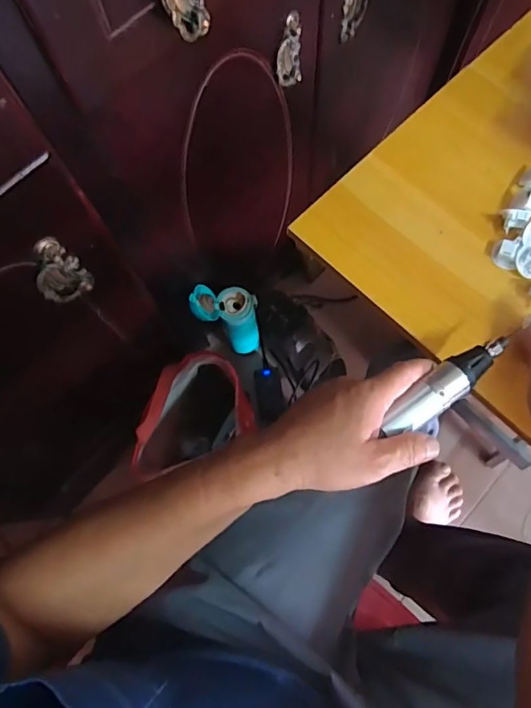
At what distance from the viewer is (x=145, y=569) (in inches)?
13.76

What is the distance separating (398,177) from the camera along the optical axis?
1.660ft

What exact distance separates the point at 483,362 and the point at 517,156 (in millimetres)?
263

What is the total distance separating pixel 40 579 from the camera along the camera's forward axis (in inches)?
13.05

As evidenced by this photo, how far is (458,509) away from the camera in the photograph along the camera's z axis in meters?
0.855

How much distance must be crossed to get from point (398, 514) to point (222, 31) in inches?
19.99

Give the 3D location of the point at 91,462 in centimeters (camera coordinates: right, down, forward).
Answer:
(-29.4, 18.3, 82.6)

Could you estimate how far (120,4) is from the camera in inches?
12.77

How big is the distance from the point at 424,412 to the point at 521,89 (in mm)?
398

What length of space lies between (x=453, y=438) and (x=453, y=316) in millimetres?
518

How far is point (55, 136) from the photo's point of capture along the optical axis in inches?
14.93

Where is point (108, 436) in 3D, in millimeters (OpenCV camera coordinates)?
(-264, 139, 817)

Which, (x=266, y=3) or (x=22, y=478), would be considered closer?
(x=266, y=3)

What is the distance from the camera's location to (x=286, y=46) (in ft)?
1.650

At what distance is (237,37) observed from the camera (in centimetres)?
43.3

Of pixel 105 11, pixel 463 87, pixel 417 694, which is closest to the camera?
pixel 105 11

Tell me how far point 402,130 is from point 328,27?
15.3 cm

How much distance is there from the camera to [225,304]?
79.5cm

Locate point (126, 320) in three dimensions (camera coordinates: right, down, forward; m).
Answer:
(-0.178, -0.044, 0.615)

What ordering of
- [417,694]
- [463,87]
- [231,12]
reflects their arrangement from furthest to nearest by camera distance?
[463,87], [417,694], [231,12]

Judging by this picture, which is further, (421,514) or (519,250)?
(421,514)

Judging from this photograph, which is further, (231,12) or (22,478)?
(22,478)

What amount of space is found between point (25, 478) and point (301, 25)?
27.88 inches
